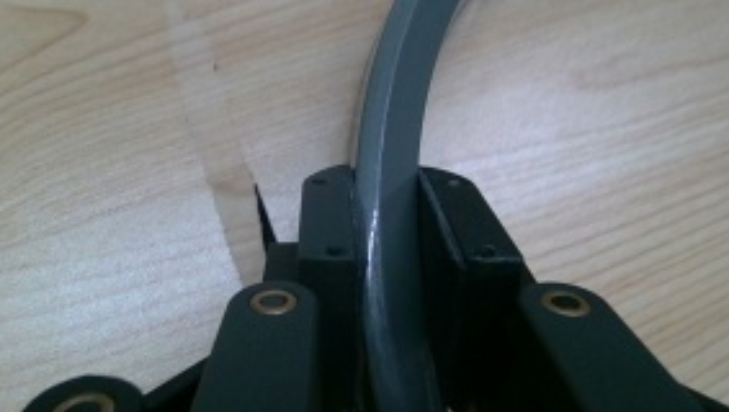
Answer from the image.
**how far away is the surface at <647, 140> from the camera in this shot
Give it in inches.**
5.4 in, roughly.

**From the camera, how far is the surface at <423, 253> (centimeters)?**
8.7 cm from the camera.

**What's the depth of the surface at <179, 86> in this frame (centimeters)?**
12.3 cm, roughly.

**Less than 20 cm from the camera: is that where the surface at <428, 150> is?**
yep

